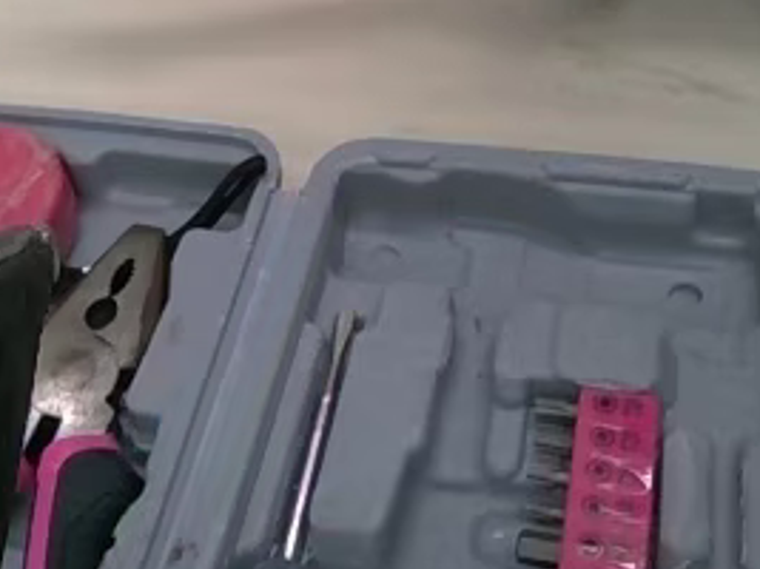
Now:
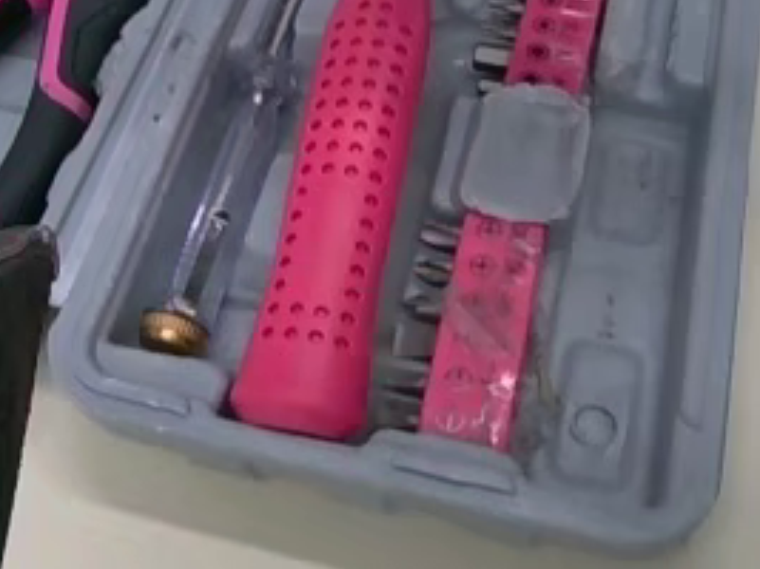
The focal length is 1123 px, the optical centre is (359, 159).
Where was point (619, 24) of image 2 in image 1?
[678, 503]
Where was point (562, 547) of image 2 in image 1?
out of view
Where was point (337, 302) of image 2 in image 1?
out of view
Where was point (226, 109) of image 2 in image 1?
out of view
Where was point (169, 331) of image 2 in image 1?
out of view
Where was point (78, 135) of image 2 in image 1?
out of view
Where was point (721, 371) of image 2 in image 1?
out of view
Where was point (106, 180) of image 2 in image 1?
out of view
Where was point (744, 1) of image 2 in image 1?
out of view
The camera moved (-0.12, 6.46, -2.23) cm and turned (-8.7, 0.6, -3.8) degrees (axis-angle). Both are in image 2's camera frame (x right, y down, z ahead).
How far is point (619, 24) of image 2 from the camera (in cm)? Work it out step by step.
In image 1: (678, 503)
Lens distortion: small
Corrected for the turn = (678, 503) rotated by (8.7, -0.6, 3.8) degrees = (637, 342)
Parallax in y = 342 − 24 = 318 px
Pixels from centre = 342 − 159 = 183 px
Depth = (focal length × move down − pixels from centre × move ahead) ÷ parallax = (1123 × 6.46 − 183 × (-2.23)) ÷ 318 = (7254.58 − (-408.09)) ÷ 318 = 7662.67 ÷ 318 = 24.1 cm
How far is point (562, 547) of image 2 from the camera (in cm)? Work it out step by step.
In image 1: out of view, so can't triangulate
Depth ≈ 18.9 cm
